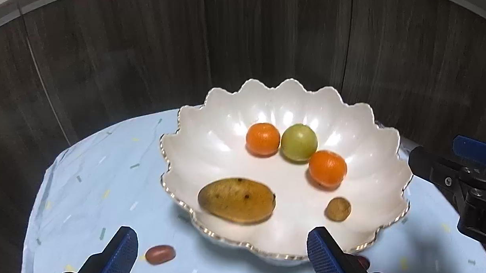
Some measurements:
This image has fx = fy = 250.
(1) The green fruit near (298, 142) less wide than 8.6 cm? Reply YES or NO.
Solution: YES
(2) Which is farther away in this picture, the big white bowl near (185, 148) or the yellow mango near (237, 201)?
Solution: The big white bowl
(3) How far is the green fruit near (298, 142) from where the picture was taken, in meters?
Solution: About 0.289 m
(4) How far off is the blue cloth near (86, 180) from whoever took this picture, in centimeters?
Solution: About 31.6 cm
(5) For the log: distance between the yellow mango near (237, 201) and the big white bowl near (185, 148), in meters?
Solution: About 0.105 m
